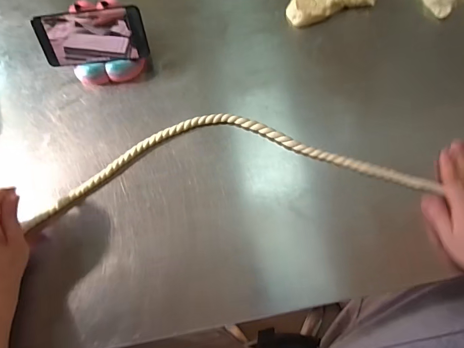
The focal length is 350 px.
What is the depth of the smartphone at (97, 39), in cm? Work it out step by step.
Edge pixels: (39, 43), (145, 30)
Actual size across the view ~ 15.8 cm
Size in pixels = sqrt((145 - 39)**2 + (43 - 30)**2) = 107 px
Distance = focal length * actual size / size in pixels = 350 * 15.8 / 107 = 51.7 cm
